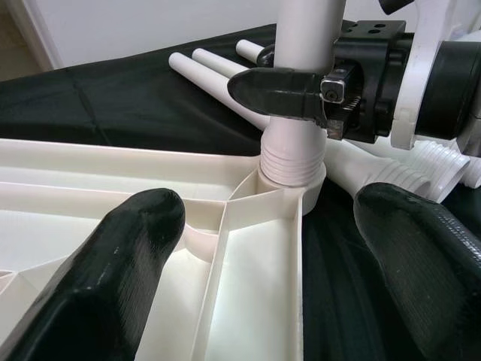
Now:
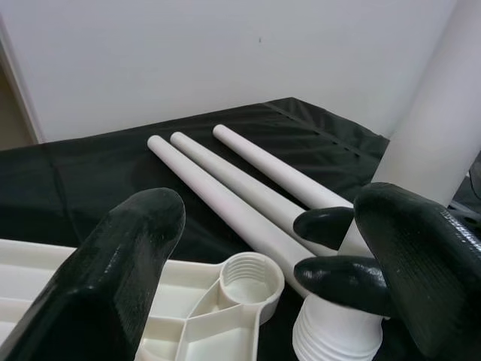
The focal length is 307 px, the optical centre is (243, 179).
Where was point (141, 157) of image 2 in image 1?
[164, 75]
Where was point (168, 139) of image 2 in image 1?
[190, 55]
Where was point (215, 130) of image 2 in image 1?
[238, 46]
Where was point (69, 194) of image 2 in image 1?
[97, 110]
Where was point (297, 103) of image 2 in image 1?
hidden
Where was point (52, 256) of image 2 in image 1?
[88, 156]
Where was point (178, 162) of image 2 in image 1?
[203, 72]
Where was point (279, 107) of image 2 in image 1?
hidden
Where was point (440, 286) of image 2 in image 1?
on the gripper
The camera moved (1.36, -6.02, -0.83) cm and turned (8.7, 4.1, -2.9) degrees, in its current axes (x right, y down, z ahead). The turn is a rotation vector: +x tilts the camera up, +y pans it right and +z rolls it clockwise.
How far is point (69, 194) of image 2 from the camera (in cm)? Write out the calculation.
In image 1: (97, 110)
Lens distortion: small
With the camera's turn undone = (97, 110) rotated by (-8.7, -4.1, 2.9) degrees = (76, 148)
Parallax in y = 148 - 194 = -46 px
Pixels from centre = 148 - 179 = -31 px
Depth = (focal length · move down - pixels from centre · move ahead) / parallax = (307 · (-6.02) - (-31) · (-0.83)) / (-46) = (-1848.14 - 25.73) / (-46) = -1873.87 / (-46) = 40.7 cm
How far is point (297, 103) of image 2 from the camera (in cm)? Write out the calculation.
In image 1: hidden, so can't triangulate
Estimated depth ≈ 79.5 cm
